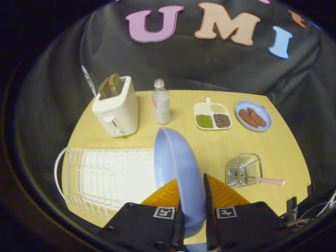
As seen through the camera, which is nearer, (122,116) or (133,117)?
(122,116)

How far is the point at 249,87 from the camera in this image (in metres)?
0.638

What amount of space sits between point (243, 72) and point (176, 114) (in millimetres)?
529

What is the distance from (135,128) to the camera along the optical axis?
1.531 feet

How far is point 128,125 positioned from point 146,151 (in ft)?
0.414

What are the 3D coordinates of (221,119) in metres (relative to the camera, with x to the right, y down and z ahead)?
(0.221, -0.034, 0.468)

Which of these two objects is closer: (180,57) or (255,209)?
(255,209)

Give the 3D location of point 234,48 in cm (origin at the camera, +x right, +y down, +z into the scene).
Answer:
(32.8, -51.3, 45.8)

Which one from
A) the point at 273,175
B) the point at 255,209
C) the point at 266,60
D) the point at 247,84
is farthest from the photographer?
the point at 247,84

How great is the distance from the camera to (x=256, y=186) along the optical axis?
0.271 m

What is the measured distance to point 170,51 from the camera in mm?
564

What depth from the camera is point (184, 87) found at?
0.783 m

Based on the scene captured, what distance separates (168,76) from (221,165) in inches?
26.09

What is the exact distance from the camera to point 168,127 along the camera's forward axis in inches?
19.02

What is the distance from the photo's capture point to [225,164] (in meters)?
0.354

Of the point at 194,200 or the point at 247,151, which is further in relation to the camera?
the point at 247,151

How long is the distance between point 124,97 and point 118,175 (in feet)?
0.971

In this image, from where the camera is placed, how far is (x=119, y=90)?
0.414 m

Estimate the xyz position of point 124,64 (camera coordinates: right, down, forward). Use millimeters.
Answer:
(-306, -441, 634)

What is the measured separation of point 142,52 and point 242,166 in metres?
0.811

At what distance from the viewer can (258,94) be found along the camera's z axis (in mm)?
656

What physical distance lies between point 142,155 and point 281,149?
0.577 m

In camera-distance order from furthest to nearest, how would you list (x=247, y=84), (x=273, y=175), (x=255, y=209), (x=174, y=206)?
1. (x=247, y=84)
2. (x=273, y=175)
3. (x=174, y=206)
4. (x=255, y=209)
